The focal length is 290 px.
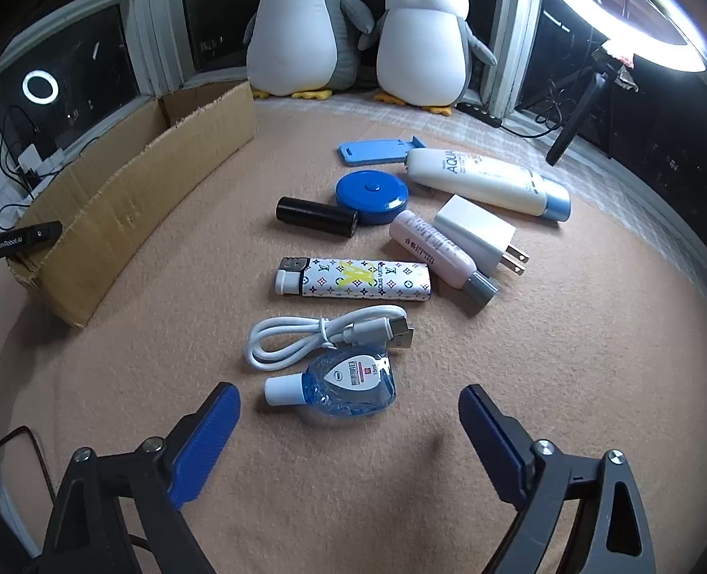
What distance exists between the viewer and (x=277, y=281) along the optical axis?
14.5 centimetres

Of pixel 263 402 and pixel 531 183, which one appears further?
pixel 531 183

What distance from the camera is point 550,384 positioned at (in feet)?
0.41

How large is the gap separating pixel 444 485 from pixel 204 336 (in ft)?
0.46

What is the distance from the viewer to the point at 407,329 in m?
0.12

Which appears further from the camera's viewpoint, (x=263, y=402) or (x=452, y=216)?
(x=452, y=216)

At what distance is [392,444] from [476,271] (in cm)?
9.9

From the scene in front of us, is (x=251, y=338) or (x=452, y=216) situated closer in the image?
(x=251, y=338)

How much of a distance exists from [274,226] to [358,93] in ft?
0.99

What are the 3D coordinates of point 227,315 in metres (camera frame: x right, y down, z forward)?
(-0.068, 0.015, 0.144)

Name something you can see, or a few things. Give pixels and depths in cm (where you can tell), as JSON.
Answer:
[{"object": "sanitizer bottle", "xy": [341, 384], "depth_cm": 10.9}, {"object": "white cable", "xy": [310, 338]}]

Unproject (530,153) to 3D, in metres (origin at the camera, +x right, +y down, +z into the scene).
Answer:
(0.218, -0.169, 0.278)

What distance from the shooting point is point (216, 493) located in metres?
0.09

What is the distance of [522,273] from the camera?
0.15 metres

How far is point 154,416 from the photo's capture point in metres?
0.11

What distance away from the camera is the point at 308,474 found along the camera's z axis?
10.2cm

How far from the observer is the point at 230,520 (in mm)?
86

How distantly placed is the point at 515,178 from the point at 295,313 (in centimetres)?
18.8
